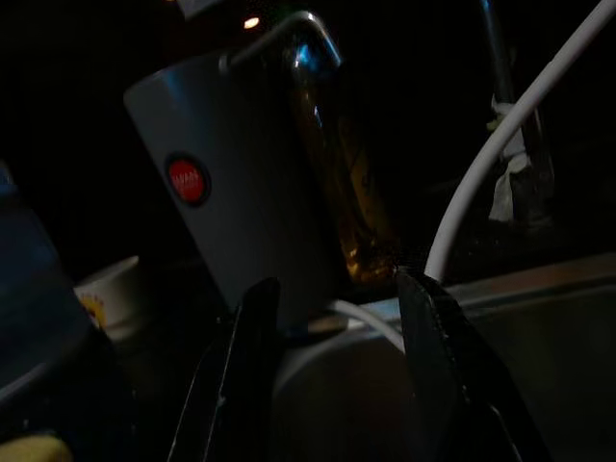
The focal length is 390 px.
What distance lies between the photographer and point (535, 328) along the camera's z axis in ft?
0.975

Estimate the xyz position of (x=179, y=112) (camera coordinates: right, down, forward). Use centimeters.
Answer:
(-9.8, -8.7, 29.9)

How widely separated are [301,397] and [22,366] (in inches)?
13.68

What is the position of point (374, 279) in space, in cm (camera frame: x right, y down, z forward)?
(6.7, 5.3, 38.4)

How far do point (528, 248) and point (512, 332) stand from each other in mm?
75

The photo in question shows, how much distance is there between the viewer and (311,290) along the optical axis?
0.357 meters

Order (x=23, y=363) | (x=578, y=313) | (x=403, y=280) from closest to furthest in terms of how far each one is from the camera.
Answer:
(x=403, y=280)
(x=578, y=313)
(x=23, y=363)

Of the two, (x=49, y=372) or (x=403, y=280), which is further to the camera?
(x=49, y=372)

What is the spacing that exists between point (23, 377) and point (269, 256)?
0.340m

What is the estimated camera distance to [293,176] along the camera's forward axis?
1.121 ft

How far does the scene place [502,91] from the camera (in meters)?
0.313

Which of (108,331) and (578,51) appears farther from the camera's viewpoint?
(108,331)

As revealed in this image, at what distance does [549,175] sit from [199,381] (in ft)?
1.019

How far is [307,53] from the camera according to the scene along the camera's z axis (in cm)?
32.1

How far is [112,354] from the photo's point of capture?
1.492 ft

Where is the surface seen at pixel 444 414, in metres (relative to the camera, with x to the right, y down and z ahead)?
(0.025, 0.034, 0.069)

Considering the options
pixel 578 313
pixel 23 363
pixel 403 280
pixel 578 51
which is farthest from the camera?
pixel 23 363

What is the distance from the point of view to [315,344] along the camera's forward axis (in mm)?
365

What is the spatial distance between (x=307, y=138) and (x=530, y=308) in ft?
0.772

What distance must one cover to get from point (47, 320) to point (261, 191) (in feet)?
1.179

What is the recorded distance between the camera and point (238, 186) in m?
0.313

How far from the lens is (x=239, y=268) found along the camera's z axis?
343 millimetres

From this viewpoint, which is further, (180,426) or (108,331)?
(108,331)
